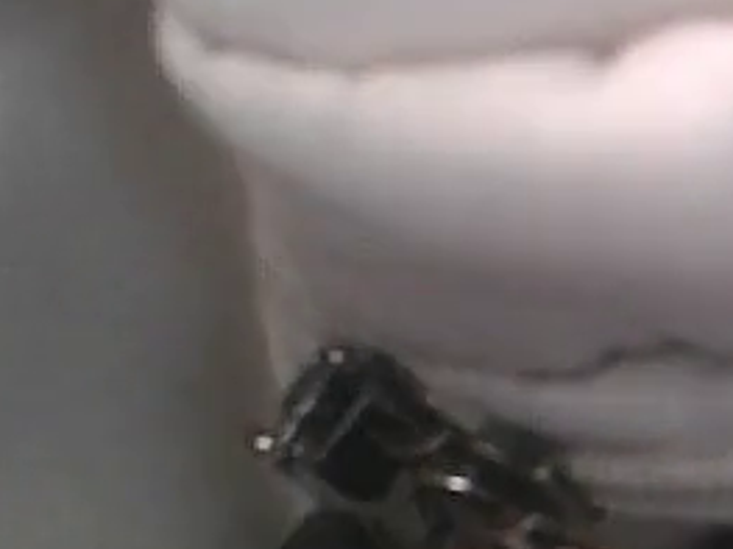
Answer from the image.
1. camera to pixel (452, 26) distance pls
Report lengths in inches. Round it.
around 4 inches
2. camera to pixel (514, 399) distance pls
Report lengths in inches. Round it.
around 4 inches
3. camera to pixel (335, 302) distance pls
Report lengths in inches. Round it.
around 4 inches
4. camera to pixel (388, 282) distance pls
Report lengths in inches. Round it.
around 4 inches
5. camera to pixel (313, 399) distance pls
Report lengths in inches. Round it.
around 4 inches
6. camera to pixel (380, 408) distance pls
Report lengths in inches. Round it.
around 4 inches
